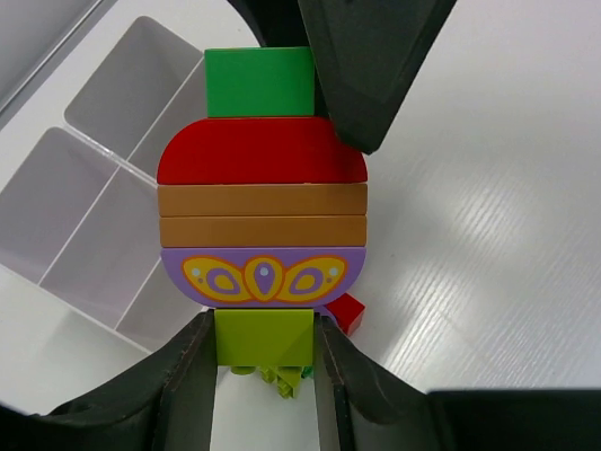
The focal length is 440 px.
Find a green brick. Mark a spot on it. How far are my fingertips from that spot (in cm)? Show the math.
Where the fingertips would meet: at (266, 326), depth ≈ 14.9 cm
Green brick: at (265, 81), depth ≈ 12.6 cm
Forward = object depth - fingertip depth = 12.6 - 14.9 = -2.3 cm
Right of the fingertips ≈ 0.1 cm
Down from the fingertips ≈ -7.3 cm
Distance = √(forward² + right² + down²) = √((-2.3)² + 0.1² + (-7.3)²) = 7.7 cm
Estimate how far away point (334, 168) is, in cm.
12.7
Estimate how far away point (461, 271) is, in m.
0.331
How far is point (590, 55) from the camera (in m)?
0.362
